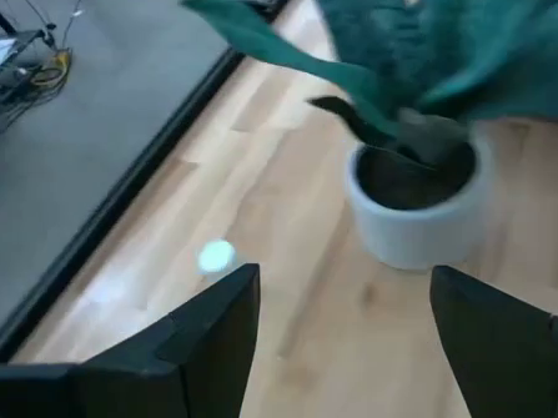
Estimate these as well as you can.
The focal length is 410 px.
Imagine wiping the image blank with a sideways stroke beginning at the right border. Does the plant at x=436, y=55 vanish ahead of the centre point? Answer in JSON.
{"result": "yes"}
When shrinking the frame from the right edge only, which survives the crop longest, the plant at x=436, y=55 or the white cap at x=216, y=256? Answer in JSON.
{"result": "the white cap"}
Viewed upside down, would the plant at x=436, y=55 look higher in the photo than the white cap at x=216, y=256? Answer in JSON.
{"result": "no"}
